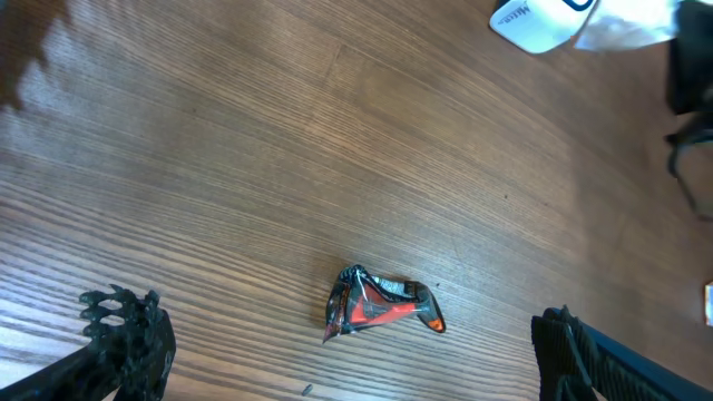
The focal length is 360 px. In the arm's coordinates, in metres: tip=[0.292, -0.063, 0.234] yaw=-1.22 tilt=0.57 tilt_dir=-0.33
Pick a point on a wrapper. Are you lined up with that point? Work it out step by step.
Wrapper: at (379, 306)
Spot straight below the gripper: (253, 230)
Offset right in the image ≈ 0.113 m
Offset up in the image ≈ -0.072 m
Image right, in the arm's axes = (cos(yaw), sin(yaw)) = (cos(-1.22), sin(-1.22)) = (0.344, -0.939)
Image up, in the arm's axes = (-sin(yaw), cos(yaw)) = (0.939, 0.344)
Move = offset right * image right + offset up * image up = 0.113 * (0.344, -0.939) + (-0.072) * (0.939, 0.344) = (-0.029, -0.131) m
Goal = tip + move = (0.292, -0.063) + (-0.029, -0.131) = (0.263, -0.194) m
Distance to move = sqrt((-0.029)^2 + (-0.131)^2) = 0.134 m
Lined up (within 0.02 m)? 0.134 >= 0.02, so no
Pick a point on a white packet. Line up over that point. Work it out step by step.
White packet: at (631, 22)
Spot straight below the gripper: (253, 230)
Offset right in the image ≈ 0.314 m
Offset up in the image ≈ 0.192 m
Image right, in the arm's axes = (cos(yaw), sin(yaw)) = (cos(-1.22), sin(-1.22)) = (0.344, -0.939)
Image up, in the arm's axes = (-sin(yaw), cos(yaw)) = (0.939, 0.344)
Move = offset right * image right + offset up * image up = 0.314 * (0.344, -0.939) + 0.192 * (0.939, 0.344) = (0.288, -0.229) m
Goal = tip + move = (0.292, -0.063) + (0.288, -0.229) = (0.580, -0.292) m
Distance to move = sqrt(0.288^2 + (-0.229)^2) = 0.368 m
Lined up to begin with (within 0.02 m)? 0.368 >= 0.02, so no
